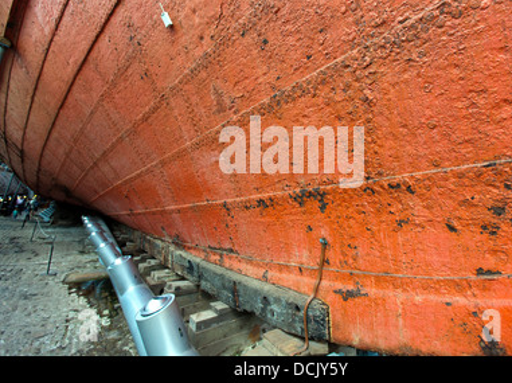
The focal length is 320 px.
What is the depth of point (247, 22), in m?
1.770
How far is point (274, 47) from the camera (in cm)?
169.8
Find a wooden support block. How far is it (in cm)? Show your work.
Position in the image: (290, 344)
Edge pixels: (262, 339), (328, 351)
Span in the image = sqrt((328 - 262)^2 + (351 - 339)^2) = 67 px
Real span ≈ 38.0 cm
Depth = focal length * real span / span in the image = 320 * 38.0 / 67 = 181.5 cm
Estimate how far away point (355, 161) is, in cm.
153.7
